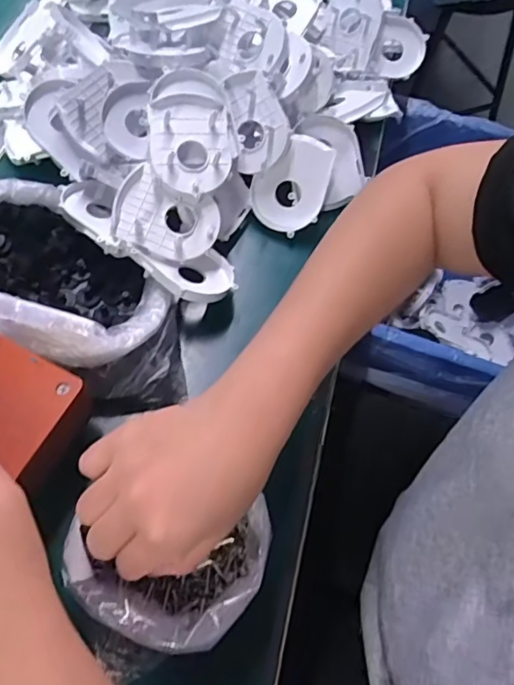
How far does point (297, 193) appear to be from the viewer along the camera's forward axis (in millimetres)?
477

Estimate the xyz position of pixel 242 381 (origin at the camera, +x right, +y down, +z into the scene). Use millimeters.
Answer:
(-8, 21, 314)

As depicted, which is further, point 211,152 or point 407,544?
point 211,152

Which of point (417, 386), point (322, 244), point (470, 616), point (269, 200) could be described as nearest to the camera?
point (470, 616)

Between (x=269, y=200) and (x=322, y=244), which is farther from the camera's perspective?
(x=269, y=200)

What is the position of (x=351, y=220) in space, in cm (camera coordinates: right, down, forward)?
(6.4, -8.3, 36.6)

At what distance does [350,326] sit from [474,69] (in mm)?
1330

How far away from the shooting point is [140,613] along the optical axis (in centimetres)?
30.5

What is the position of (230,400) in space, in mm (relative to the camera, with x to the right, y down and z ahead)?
(-15, 32, 308)

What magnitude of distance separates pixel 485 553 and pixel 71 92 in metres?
0.45

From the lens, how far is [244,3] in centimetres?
45.2

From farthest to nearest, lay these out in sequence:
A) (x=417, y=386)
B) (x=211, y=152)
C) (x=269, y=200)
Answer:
1. (x=417, y=386)
2. (x=269, y=200)
3. (x=211, y=152)

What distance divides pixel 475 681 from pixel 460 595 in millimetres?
51

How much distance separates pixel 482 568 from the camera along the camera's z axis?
318mm

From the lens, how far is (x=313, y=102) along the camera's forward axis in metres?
0.48

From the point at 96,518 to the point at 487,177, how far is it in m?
0.29

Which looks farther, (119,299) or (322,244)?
(119,299)

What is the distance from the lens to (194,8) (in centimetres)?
46.2

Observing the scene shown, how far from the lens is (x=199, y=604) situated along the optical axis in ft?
1.04

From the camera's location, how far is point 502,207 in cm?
30.8

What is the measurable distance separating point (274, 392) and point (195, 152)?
8.59 inches

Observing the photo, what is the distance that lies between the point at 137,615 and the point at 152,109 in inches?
13.72

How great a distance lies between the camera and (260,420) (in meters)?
0.31
